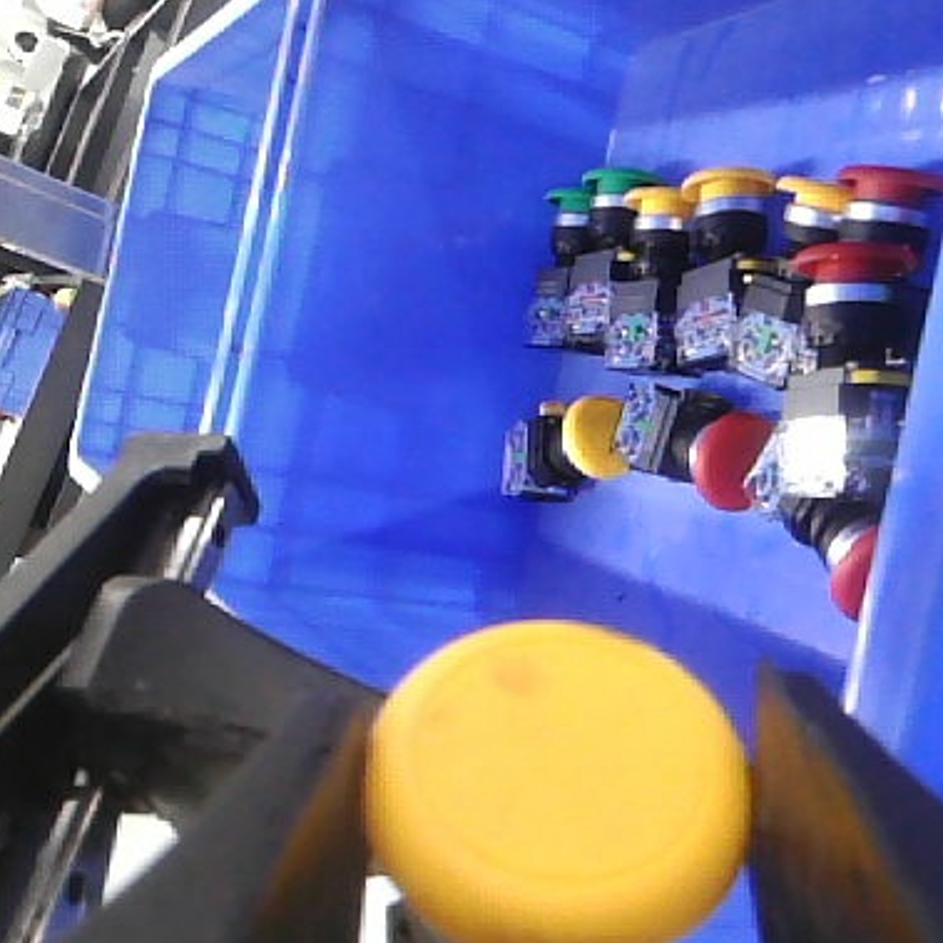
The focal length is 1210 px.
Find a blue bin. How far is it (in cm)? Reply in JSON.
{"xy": [202, 182], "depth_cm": 90.1}
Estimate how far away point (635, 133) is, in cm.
56.7
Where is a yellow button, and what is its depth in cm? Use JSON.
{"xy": [556, 777], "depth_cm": 10.3}
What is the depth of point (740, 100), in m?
0.50
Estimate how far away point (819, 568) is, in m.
0.41
